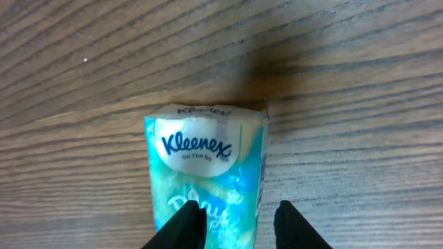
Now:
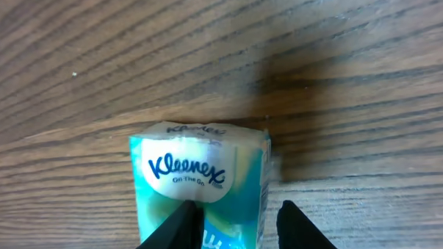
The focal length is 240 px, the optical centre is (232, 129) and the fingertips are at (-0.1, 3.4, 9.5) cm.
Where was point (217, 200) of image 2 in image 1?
[223, 173]
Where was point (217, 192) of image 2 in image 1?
[223, 164]
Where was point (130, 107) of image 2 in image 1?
[140, 91]
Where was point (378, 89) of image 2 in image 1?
[361, 75]
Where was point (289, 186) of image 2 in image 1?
[283, 160]
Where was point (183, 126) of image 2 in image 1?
[191, 108]
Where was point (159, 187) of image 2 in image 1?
[170, 163]
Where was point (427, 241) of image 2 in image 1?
[399, 203]
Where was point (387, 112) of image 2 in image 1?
[368, 94]
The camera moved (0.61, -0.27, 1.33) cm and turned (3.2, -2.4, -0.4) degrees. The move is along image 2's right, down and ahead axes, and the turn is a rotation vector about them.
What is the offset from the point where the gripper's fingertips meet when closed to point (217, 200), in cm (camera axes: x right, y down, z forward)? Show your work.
Match in image 1: (223, 173)
Lens distortion: small
Corrected for the turn = (223, 173) rotated by (-3.2, 2.4, 0.4) degrees = (233, 187)
Shift in x = 233 − 217 = 16 px
Pixels from centre = 233 − 232 = 1 px
Depth = (focal length × move right − pixels from centre × move ahead) / shift = (240 × 0.61 − 1 × 1.33) / 16 = (146.4 − 1.33) / 16 = 145.07 / 16 = 9.1 cm
Right of the camera = (x − centre x) × depth / focal length = (217 − 232) × 9.1 / 240 = -0.6 cm
Down from the camera = (y − centre y) × depth / focal length = (200 − 129) × 9.1 / 240 = 2.7 cm
Offset = (right, down, depth) − fingertips = (-0.6, 2.7, 9.1) − (-0.1, 3.4, 9.5) = (-0.5, -0.7, -0.4) cm
Between the fingers? yes
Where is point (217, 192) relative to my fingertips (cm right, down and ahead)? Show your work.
Match in image 1: (223, 164)
Lens distortion: small
Corrected for the turn = (223, 164) rotated by (-3.2, 2.4, 0.4) degrees = (233, 178)
Shift in x = 233 − 217 = 16 px
Pixels from centre = 233 − 232 = 1 px
Depth = (focal length × move right − pixels from centre × move ahead) / shift = (240 × 0.61 − 1 × 1.33) / 16 = (146.4 − 1.33) / 16 = 145.07 / 16 = 9.1 cm
Right of the camera = (x − centre x) × depth / focal length = (217 − 232) × 9.1 / 240 = -0.6 cm
Down from the camera = (y − centre y) × depth / focal length = (192 − 129) × 9.1 / 240 = 2.4 cm
Offset = (right, down, depth) − fingertips = (-0.6, 2.4, 9.1) − (-0.1, 3.4, 9.5) = (-0.5, -1.0, -0.4) cm
Between the fingers? maybe
